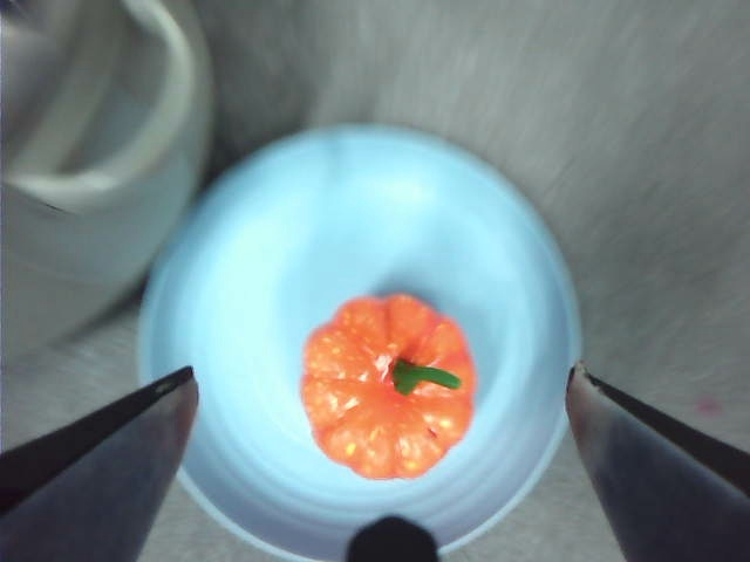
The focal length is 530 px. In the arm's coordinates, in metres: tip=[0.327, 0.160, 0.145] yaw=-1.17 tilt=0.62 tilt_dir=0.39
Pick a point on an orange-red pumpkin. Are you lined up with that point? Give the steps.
Orange-red pumpkin: pixel (387, 384)
Where the gripper would land if lowered straight down: (380, 393)
Offset right in the image ≈ 0.003 m
Offset up in the image ≈ 0.004 m
Image right, in the arm's axes = (cos(yaw), sin(yaw)) = (cos(-1.17), sin(-1.17)) = (0.390, -0.921)
Image up, in the arm's axes = (-sin(yaw), cos(yaw)) = (0.921, 0.390)
Move = offset right × image right + offset up × image up = 0.003 × (0.390, -0.921) + 0.004 × (0.921, 0.390) = (0.005, -0.001) m
New position = tip + move = (0.327, 0.160) + (0.005, -0.001) = (0.332, 0.159) m
Distance to move = √(0.005² + (-0.001)²) = 0.005 m
Lined up (within 0.02 m)? 0.005 < 0.02, so yes
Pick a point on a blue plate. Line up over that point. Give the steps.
Blue plate: pixel (259, 246)
Where the gripper would land if lowered straight down: (380, 393)
Offset right in the image ≈ -0.063 m
Offset up in the image ≈ 0.077 m
Image right, in the arm's axes = (cos(yaw), sin(yaw)) = (cos(-1.17), sin(-1.17)) = (0.390, -0.921)
Image up, in the arm's axes = (-sin(yaw), cos(yaw)) = (0.921, 0.390)
Move = offset right × image right + offset up × image up = -0.063 × (0.390, -0.921) + 0.077 × (0.921, 0.390) = (0.046, 0.088) m
New position = tip + move = (0.327, 0.160) + (0.046, 0.088) = (0.373, 0.248) m
Distance to move = √(0.046² + 0.088²) = 0.099 m
Lined up to begin with (within 0.02 m)? 0.099 ≥ 0.02, so no
